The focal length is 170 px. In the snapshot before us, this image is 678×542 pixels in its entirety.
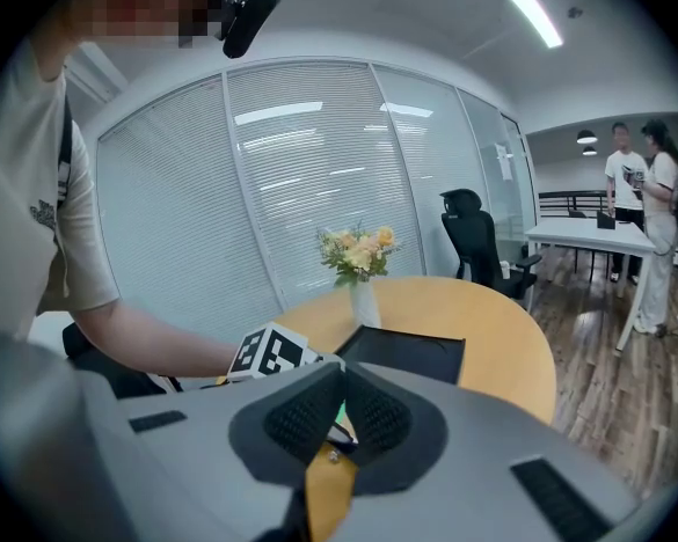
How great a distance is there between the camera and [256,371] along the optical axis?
150 millimetres

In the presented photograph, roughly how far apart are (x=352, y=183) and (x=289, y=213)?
0.46 m

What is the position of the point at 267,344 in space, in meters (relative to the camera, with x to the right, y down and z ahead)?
(-0.081, 0.083, 0.180)

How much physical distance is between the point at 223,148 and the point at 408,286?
1306 mm

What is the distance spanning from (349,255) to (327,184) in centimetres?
80.0

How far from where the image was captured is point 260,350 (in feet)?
0.56

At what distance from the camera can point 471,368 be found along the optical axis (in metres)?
0.31

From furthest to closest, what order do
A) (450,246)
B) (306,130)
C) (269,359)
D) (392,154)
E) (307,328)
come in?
1. (450,246)
2. (392,154)
3. (306,130)
4. (307,328)
5. (269,359)

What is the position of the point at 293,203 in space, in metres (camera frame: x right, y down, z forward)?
(-0.269, -0.406, 0.995)

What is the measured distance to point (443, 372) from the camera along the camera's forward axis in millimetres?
260

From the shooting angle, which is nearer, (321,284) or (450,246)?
(321,284)

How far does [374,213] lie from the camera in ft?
3.82

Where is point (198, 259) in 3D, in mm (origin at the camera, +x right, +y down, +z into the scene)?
(-827, -70, 874)

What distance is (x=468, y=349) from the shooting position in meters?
0.36

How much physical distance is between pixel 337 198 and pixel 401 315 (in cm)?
81.4

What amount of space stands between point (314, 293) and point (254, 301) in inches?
15.06

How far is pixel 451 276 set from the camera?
151.9 cm

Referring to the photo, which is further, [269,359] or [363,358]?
[363,358]

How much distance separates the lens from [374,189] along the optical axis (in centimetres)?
113.5

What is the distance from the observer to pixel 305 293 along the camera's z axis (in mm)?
1101

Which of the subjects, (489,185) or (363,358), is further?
(489,185)

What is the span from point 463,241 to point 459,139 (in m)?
1.19

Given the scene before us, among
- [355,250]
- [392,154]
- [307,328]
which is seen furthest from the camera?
[392,154]
